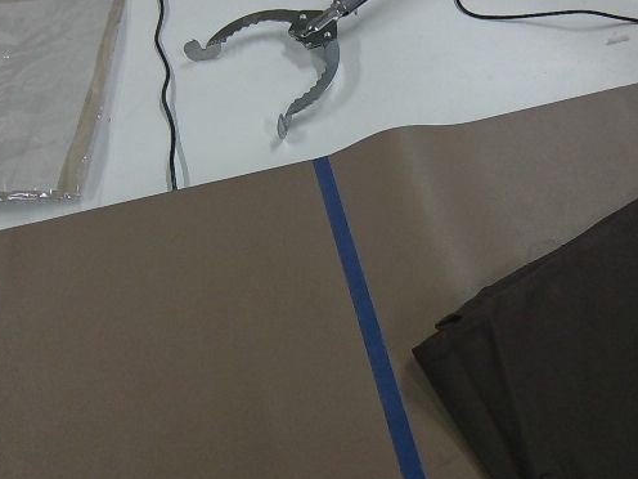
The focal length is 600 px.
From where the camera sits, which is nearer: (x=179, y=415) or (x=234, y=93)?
(x=179, y=415)

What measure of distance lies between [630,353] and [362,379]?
0.449ft

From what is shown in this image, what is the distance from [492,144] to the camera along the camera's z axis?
14.66 inches

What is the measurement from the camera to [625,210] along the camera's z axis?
1.105 ft

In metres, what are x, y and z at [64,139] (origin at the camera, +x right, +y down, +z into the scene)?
(-0.222, -0.088, 0.536)

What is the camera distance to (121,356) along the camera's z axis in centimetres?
32.5

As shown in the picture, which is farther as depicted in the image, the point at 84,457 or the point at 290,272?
the point at 290,272

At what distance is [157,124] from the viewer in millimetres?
551

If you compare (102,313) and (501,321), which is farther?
(102,313)

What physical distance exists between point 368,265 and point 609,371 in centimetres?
13.5

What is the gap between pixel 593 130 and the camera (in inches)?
14.59

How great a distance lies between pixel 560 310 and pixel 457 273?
57mm

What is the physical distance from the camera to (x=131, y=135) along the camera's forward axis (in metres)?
0.55

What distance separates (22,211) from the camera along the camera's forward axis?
0.51 metres

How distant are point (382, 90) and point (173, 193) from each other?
0.25 metres

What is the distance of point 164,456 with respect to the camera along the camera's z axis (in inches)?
11.66

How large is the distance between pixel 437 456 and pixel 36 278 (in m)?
0.24

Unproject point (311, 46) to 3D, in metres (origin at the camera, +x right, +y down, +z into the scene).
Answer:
(-0.007, -0.182, 0.563)

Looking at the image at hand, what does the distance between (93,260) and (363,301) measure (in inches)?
6.32

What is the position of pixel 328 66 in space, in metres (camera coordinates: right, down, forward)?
(0.009, -0.159, 0.548)

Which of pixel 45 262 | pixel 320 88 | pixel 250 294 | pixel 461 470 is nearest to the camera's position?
pixel 461 470

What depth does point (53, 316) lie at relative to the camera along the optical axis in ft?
1.12

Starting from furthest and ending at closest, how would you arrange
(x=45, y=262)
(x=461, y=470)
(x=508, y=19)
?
(x=508, y=19) → (x=45, y=262) → (x=461, y=470)
